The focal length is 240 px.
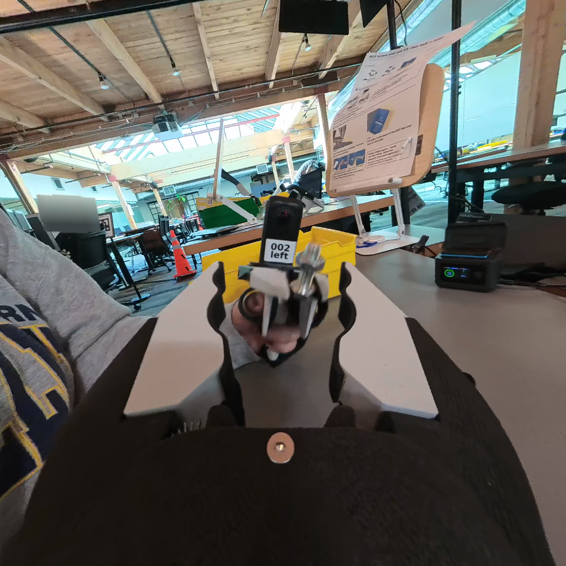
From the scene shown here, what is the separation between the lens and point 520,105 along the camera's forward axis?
6.577ft

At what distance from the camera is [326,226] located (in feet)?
2.757

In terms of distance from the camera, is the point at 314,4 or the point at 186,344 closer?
the point at 186,344

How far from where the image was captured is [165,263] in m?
4.641

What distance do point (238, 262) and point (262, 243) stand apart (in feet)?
0.915

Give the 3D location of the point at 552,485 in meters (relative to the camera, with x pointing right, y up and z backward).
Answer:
(0.162, -0.122, -0.143)

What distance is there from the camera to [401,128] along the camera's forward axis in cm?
54.5

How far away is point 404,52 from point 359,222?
1.519 feet

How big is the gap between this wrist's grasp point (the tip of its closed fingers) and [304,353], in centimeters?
18.9

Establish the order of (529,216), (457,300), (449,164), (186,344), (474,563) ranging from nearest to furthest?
1. (474,563)
2. (186,344)
3. (457,300)
4. (529,216)
5. (449,164)

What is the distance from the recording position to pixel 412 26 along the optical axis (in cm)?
332.9

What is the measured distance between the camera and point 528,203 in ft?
5.961

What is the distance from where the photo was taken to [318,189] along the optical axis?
7.893 ft

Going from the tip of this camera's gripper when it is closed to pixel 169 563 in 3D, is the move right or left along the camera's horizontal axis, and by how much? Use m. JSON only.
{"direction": "left", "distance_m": 0.017}

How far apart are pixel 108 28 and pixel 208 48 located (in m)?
1.334

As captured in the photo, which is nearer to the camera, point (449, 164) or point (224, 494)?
point (224, 494)

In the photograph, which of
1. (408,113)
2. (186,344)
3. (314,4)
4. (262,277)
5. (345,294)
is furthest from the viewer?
(314,4)

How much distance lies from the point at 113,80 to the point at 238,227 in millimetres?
5472

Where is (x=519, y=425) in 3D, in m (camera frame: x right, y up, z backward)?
(0.175, -0.106, -0.176)

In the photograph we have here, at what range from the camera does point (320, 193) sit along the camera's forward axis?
2.367 meters

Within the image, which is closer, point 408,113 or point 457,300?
point 457,300

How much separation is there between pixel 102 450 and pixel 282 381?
0.768ft

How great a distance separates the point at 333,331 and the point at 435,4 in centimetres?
469.0

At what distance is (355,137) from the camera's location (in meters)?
0.657

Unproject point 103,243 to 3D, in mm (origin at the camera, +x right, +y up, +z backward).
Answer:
(-1920, 420, -2534)

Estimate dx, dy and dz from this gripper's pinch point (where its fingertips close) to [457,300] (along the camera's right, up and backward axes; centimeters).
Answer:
(25.1, -3.8, -18.7)

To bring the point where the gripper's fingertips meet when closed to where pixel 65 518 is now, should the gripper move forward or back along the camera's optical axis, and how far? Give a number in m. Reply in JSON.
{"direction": "back", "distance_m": 0.109}
